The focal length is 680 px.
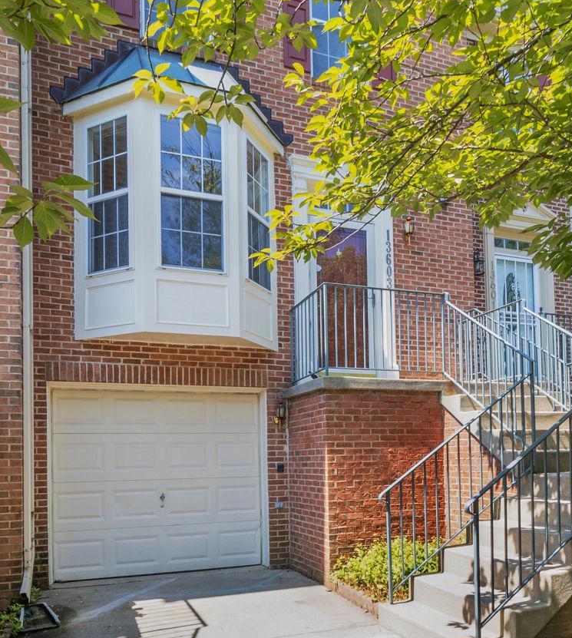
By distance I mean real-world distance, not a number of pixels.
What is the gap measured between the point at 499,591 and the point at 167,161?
526cm

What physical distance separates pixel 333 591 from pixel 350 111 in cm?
480

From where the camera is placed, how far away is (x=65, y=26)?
289 centimetres

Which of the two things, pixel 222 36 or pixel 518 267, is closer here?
pixel 222 36

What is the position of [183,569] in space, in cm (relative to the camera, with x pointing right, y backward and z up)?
(-117, -801, -286)

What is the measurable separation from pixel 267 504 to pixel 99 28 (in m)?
6.57

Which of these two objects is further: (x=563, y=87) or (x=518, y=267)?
(x=518, y=267)

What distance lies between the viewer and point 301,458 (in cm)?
809

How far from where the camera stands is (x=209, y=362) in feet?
26.5

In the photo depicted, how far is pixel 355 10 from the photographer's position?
3.04 meters

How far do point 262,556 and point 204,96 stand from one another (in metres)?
6.05

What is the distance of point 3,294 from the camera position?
663cm

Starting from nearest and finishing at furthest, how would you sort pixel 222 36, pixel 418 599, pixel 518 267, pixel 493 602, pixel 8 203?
pixel 8 203
pixel 222 36
pixel 493 602
pixel 418 599
pixel 518 267

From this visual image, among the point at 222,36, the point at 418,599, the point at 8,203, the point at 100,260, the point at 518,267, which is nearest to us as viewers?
the point at 8,203

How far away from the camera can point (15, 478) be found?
6.69 meters

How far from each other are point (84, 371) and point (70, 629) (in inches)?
101

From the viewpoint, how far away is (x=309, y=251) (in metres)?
5.85

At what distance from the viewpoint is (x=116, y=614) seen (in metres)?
6.39

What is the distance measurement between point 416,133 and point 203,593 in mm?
4919

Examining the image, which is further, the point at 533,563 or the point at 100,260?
the point at 100,260

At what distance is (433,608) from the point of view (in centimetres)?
584

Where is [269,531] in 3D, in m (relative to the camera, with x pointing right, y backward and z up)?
(-0.19, -8.37, -2.55)

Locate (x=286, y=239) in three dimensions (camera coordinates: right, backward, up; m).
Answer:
(0.00, -6.16, 0.72)
